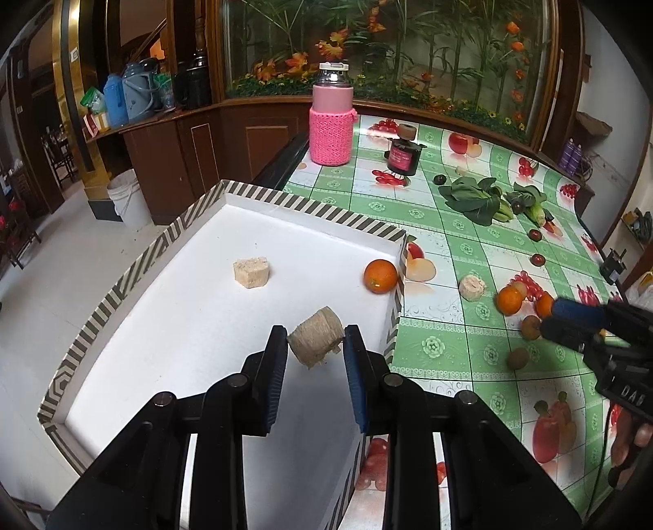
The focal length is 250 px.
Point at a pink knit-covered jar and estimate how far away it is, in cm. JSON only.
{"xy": [332, 118], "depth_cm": 35.0}
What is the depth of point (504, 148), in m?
0.429
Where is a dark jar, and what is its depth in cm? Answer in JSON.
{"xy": [402, 155], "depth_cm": 38.8}
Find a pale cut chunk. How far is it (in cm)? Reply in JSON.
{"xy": [252, 271], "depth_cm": 21.1}
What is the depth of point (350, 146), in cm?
40.7
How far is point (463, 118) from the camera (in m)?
0.963
